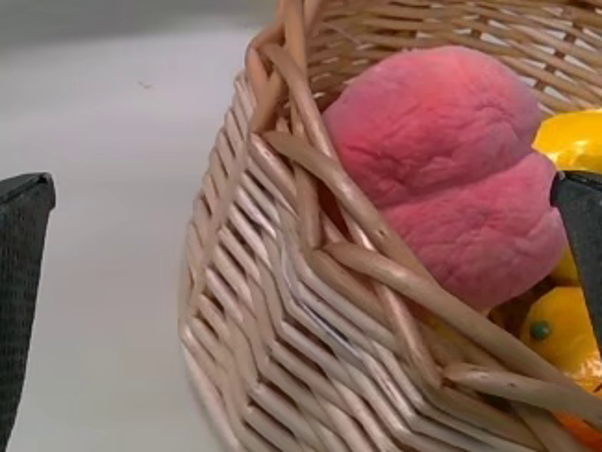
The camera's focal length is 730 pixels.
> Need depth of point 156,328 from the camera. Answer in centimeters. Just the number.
22.6
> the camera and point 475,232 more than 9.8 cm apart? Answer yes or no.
Yes
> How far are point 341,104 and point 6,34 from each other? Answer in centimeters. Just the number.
18.7
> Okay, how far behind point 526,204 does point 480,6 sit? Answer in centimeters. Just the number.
8.7
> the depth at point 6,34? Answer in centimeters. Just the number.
29.8
